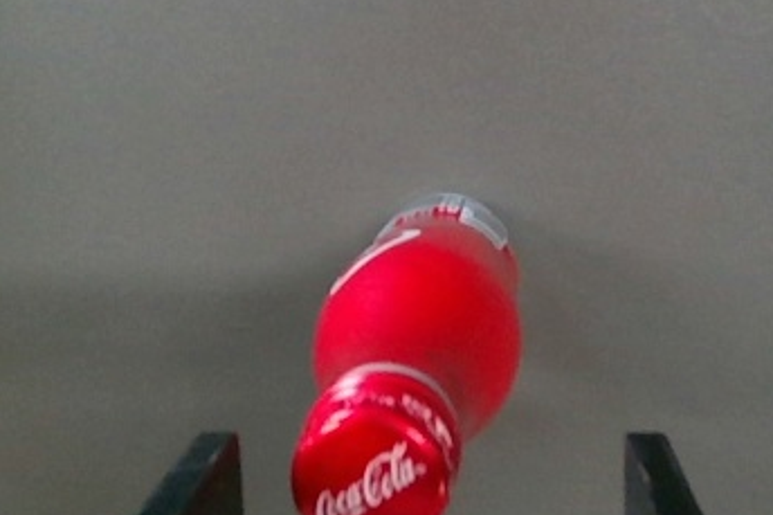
finger-to-coke bottle at [414, 356] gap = 20 millimetres.
